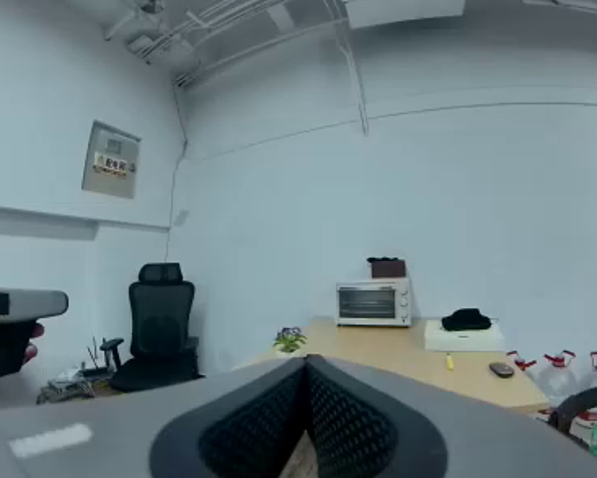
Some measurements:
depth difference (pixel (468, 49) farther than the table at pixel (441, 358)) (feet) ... 1.7
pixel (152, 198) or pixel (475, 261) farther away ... pixel (152, 198)
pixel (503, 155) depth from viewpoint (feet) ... 4.1
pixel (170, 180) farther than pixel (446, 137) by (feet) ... 2.5
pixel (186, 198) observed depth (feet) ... 7.3
